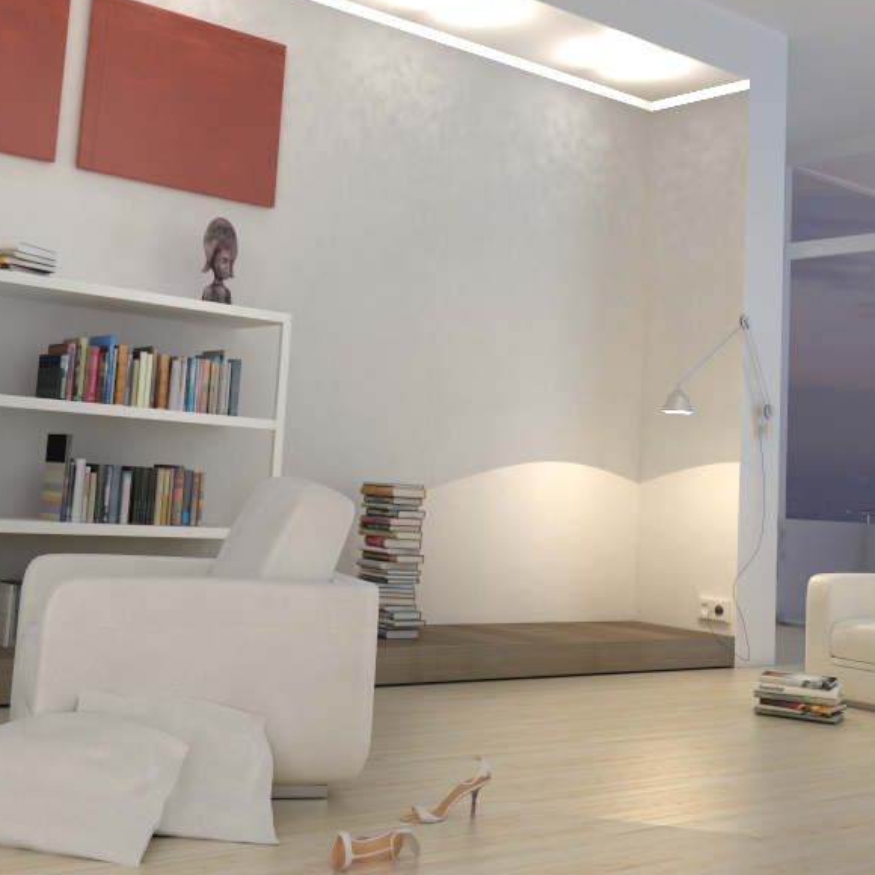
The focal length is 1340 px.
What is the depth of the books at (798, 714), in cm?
560.7
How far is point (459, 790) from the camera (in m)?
3.478
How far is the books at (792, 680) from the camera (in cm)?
562.8
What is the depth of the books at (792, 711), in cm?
561.2
